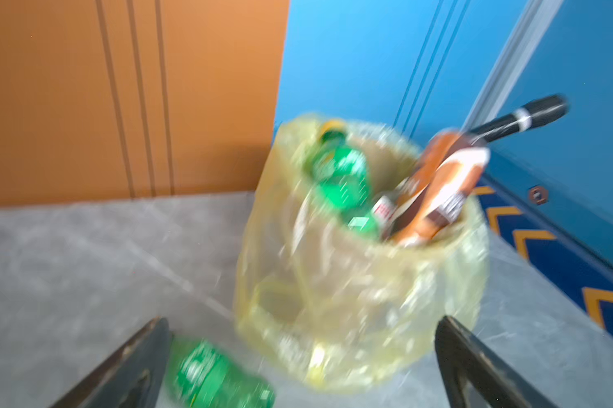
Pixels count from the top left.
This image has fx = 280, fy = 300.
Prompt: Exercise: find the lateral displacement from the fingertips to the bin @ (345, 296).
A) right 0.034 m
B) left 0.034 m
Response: A) right 0.034 m

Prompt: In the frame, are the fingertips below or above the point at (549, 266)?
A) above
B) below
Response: B) below

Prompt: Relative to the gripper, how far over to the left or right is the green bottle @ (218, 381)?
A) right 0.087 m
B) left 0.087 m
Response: B) left 0.087 m

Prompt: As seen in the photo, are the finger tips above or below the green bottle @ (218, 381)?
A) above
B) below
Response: A) above

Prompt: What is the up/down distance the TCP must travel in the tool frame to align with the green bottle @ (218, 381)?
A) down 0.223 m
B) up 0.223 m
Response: A) down 0.223 m

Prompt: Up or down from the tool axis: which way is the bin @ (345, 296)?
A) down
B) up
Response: A) down

